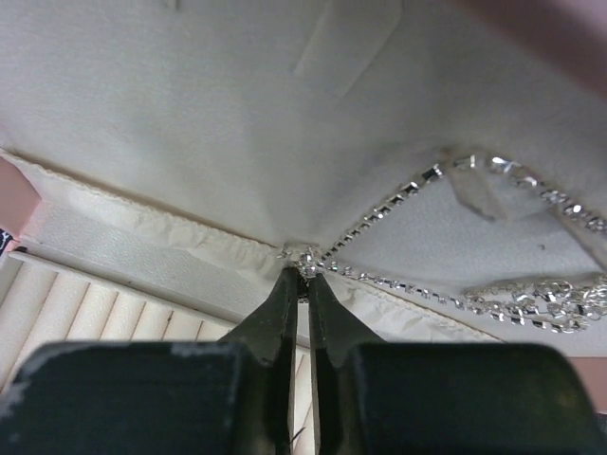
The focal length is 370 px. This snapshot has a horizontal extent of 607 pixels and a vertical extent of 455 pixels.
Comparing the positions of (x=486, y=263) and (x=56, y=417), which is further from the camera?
(x=486, y=263)

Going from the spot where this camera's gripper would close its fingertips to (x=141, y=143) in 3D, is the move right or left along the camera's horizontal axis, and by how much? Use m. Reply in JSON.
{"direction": "left", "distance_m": 0.039}

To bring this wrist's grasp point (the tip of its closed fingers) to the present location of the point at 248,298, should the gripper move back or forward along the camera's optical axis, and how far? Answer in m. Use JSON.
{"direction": "forward", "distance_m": 0.027}

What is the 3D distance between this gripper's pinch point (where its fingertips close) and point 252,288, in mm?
35

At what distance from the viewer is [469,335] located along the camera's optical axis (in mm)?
176

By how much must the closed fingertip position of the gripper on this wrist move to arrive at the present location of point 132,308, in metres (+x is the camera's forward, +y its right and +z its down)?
(0.023, -0.080, 0.017)

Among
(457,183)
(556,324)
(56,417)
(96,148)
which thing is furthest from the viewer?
(556,324)

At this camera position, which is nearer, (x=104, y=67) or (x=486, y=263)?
(x=104, y=67)

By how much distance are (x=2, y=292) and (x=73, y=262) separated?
0.090 feet

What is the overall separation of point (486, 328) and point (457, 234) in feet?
0.315

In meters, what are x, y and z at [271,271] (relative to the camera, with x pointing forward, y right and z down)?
(0.150, -0.014, 0.016)

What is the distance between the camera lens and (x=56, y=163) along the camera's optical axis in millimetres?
114

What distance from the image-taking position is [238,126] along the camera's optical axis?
7.3 cm

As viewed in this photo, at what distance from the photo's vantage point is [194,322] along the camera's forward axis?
180 mm

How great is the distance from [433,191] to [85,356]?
67mm

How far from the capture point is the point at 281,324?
92 millimetres

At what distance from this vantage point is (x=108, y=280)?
16.9cm

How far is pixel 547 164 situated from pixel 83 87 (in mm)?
88

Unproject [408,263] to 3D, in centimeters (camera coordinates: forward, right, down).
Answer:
(11.6, 3.2, 1.0)

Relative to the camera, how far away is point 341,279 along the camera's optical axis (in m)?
0.139

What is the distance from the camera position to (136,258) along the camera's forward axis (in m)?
0.168

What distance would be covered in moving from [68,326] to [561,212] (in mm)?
186

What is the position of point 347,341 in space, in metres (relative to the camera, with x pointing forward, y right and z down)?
(0.080, 0.009, 0.024)

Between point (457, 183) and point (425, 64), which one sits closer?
point (425, 64)

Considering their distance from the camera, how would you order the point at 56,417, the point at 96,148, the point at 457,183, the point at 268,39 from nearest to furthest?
the point at 56,417 < the point at 268,39 < the point at 457,183 < the point at 96,148

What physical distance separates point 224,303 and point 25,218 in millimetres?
90

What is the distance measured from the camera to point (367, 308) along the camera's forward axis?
0.531 ft
